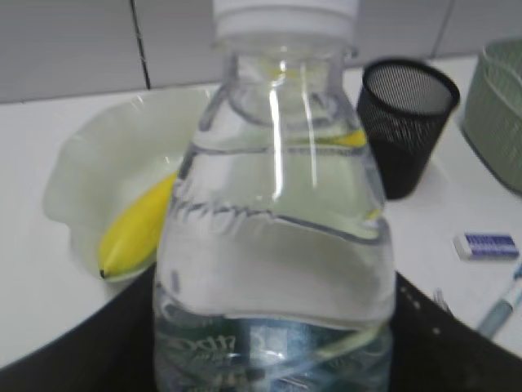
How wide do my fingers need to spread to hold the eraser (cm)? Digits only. 2.1
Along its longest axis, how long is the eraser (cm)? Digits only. 5.0
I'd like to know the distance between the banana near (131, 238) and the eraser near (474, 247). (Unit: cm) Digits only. 27.9
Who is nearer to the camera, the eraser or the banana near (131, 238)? banana
